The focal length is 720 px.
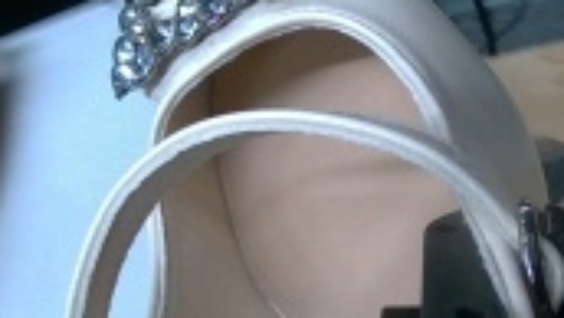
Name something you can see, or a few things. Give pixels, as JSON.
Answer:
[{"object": "shoe", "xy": [306, 142]}]

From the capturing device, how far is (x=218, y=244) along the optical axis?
0.568 ft

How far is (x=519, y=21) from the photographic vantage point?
1.23 m

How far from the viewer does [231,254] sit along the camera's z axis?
17.3 centimetres

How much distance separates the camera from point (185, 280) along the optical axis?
0.554 feet

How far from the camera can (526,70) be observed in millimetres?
390

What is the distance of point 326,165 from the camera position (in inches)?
6.53

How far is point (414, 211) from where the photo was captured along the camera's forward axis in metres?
0.15
